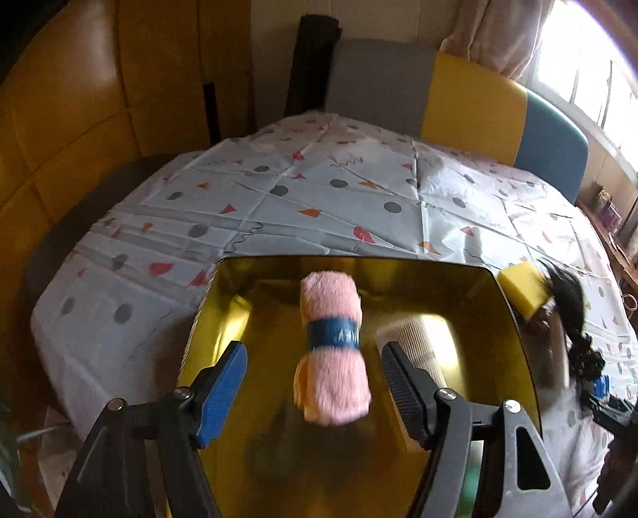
Query: What depth would a depth sensor at the camera report for the surface at (284, 376) in centimeters? Return JSON.
Result: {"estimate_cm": 19.6}
Query: How far back from the lens is the surface at (154, 339) in centimeters? Return JSON.
Result: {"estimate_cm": 20.8}
Query: Work out whether the surface at (337, 395) or the surface at (327, 187) is the more distant one. Return JSON.
Result: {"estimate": "surface at (327, 187)"}
Query: What's the z-distance of the surface at (390, 114) from the camera in centimeters? Return JSON.
Result: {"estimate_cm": 69.6}
Query: As seen in the photo, which lies farther from the camera: the surface at (401, 242) or the surface at (414, 167)? Return JSON.
Result: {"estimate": "surface at (414, 167)"}
